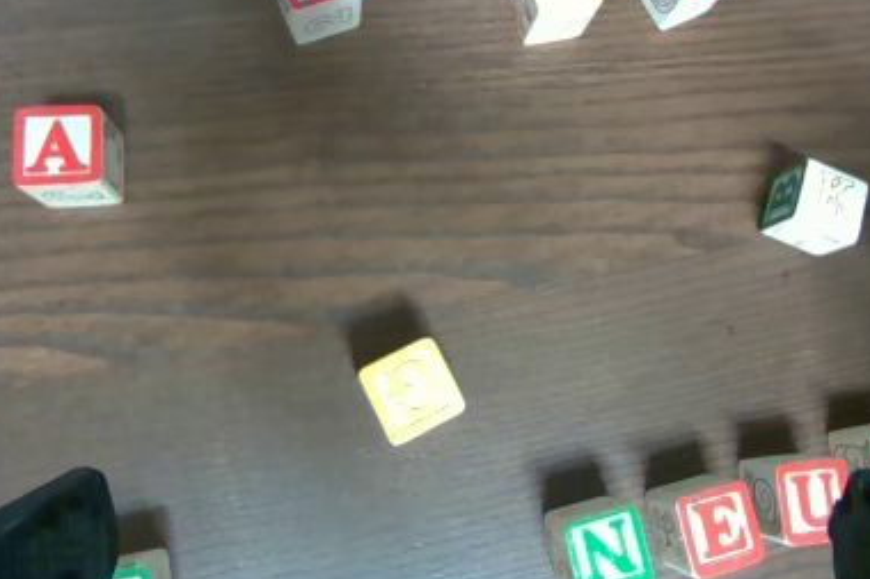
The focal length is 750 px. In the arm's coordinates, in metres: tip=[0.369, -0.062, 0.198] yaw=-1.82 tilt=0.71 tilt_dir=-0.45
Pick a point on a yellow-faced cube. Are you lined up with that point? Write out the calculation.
Yellow-faced cube: pixel (413, 394)
Where the gripper would land if lowered straight down: (370, 457)
Error right in the picture ≈ 0.013 m
Error up in the picture ≈ 0.024 m
Picture right, in the arm's axes = (cos(yaw), sin(yaw)) = (cos(-1.82), sin(-1.82)) = (-0.247, -0.969)
Picture up, in the arm's axes = (-sin(yaw), cos(yaw)) = (0.969, -0.247)
Move = error right × picture right + error up × picture up = 0.013 × (-0.247, -0.969) + 0.024 × (0.969, -0.247) = (0.020, -0.019) m
Goal = tip + move = (0.369, -0.062) + (0.020, -0.019) = (0.389, -0.081) m
Length of the move = √(0.020² + (-0.019)²) = 0.028 m
Lined up (within 0.02 m)? 0.028 ≥ 0.02, so no
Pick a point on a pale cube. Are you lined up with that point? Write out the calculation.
Pale cube: pixel (816, 195)
Where the gripper would land if lowered straight down: (370, 457)
Error right in the picture ≈ 0.180 m
Error up in the picture ≈ 0.110 m
Picture right, in the arm's axes = (cos(yaw), sin(yaw)) = (cos(-1.82), sin(-1.82)) = (-0.247, -0.969)
Picture up, in the arm's axes = (-sin(yaw), cos(yaw)) = (0.969, -0.247)
Move = error right × picture right + error up × picture up = 0.180 × (-0.247, -0.969) + 0.110 × (0.969, -0.247) = (0.062, -0.202) m
Goal = tip + move = (0.369, -0.062) + (0.062, -0.202) = (0.431, -0.264) m
Length of the move = √(0.062² + (-0.202)²) = 0.211 m
Lined up (within 0.02 m)? 0.211 ≥ 0.02, so no
